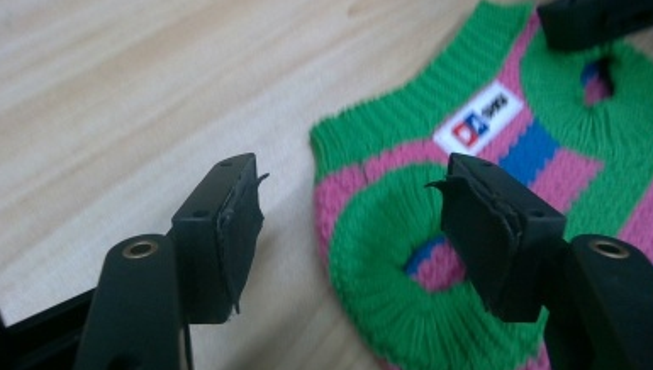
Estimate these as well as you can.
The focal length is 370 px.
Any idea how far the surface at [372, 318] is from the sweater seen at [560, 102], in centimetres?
Around 10.9 cm.

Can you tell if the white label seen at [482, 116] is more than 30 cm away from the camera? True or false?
False

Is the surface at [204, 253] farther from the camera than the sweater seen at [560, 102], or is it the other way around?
The sweater seen at [560, 102] is further away.

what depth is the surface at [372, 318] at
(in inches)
I'd estimate 3.9 in.

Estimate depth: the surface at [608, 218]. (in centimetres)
Roughly 12.1 cm.

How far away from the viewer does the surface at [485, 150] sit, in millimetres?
Maybe 125 mm.

